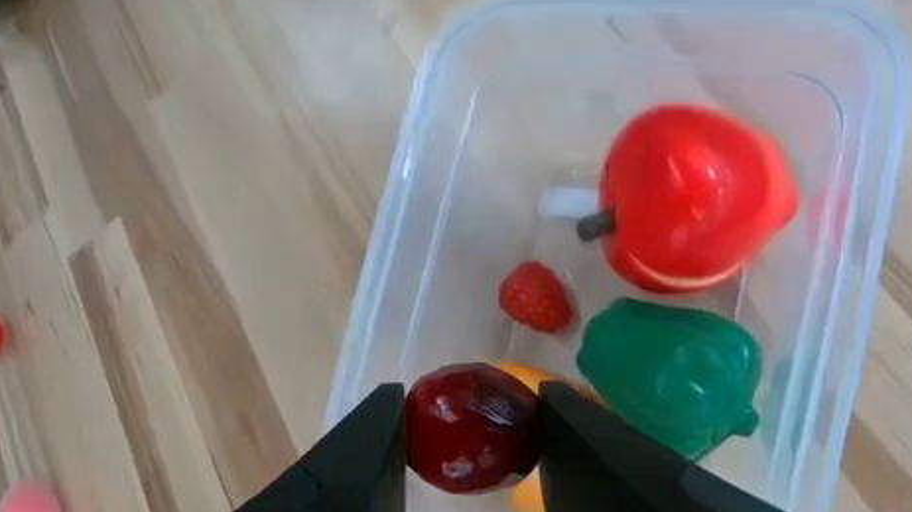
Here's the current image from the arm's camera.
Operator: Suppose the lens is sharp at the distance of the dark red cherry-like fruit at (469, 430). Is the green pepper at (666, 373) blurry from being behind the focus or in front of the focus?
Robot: behind the focus
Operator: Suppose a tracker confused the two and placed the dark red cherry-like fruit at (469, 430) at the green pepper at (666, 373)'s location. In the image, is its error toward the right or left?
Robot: right
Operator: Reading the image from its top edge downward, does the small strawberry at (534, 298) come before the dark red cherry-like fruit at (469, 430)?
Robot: yes
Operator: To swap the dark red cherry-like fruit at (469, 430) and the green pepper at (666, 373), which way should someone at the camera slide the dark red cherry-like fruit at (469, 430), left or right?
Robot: right
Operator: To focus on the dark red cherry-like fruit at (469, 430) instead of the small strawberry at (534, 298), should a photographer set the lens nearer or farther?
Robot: nearer
